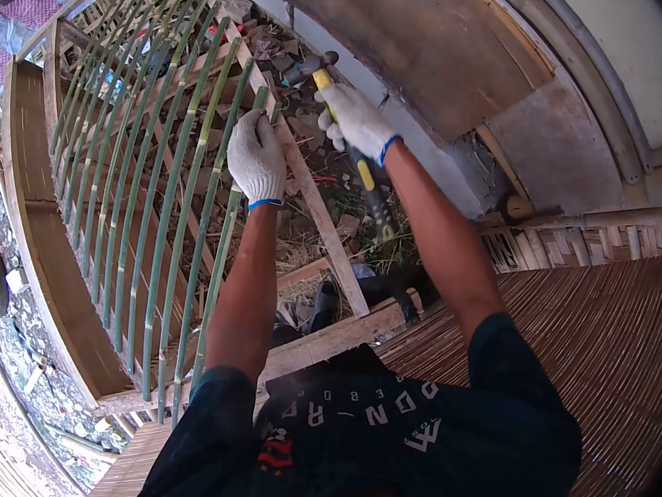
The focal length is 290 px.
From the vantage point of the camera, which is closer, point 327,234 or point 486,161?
point 327,234

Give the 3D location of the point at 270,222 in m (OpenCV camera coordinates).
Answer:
(-0.087, -0.038, 0.409)

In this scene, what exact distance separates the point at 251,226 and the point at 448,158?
3.071 feet

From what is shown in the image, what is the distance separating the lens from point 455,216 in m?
0.350

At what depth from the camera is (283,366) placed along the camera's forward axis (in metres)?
0.493

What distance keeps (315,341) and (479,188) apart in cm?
95.1

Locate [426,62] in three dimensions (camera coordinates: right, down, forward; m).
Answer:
(0.329, -0.575, 0.737)

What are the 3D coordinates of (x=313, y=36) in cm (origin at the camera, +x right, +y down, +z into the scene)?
(-3.7, -94.6, 102.9)

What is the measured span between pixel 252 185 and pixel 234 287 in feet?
0.512

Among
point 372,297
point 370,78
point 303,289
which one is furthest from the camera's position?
point 303,289

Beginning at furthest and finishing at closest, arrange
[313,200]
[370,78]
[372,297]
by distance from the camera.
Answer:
1. [370,78]
2. [372,297]
3. [313,200]

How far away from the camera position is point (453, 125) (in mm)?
898

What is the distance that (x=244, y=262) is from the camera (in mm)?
366

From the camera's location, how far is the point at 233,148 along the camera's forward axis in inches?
15.27

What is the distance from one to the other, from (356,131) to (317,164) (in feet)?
2.987

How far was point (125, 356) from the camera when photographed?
46.1 cm

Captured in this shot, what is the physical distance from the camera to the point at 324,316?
1308 mm

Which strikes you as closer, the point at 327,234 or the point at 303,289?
the point at 327,234

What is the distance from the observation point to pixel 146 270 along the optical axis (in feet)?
3.736

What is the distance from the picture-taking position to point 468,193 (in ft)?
3.532

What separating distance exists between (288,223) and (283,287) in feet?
0.920

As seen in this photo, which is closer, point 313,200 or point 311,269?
point 313,200

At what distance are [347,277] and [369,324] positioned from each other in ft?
0.324
